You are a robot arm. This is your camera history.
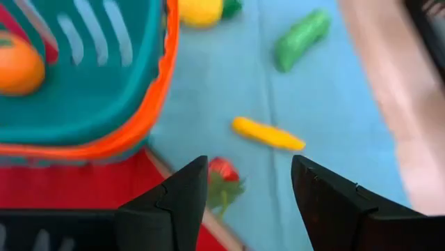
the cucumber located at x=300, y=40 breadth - 3 cm
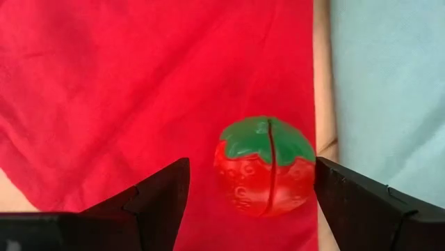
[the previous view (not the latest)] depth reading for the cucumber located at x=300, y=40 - 24 cm
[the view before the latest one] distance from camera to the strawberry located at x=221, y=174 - 17 cm
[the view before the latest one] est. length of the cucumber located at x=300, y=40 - 9 cm
